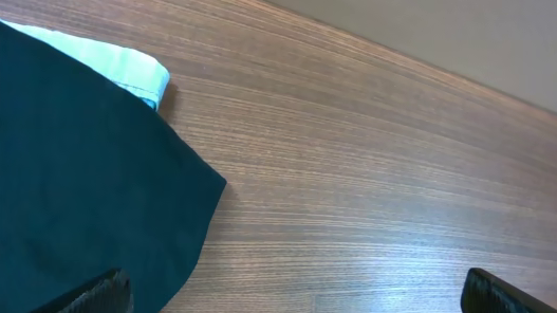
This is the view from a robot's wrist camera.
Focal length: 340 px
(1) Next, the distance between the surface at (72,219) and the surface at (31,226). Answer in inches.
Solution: 0.7 inches
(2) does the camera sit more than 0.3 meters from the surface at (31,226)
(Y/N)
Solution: N
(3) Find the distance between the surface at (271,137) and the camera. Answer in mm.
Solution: 322 millimeters
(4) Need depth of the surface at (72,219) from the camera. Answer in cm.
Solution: 17.6 centimeters
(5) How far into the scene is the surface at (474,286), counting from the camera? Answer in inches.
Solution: 3.4 inches
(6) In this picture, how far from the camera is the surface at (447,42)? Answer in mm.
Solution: 392 millimeters
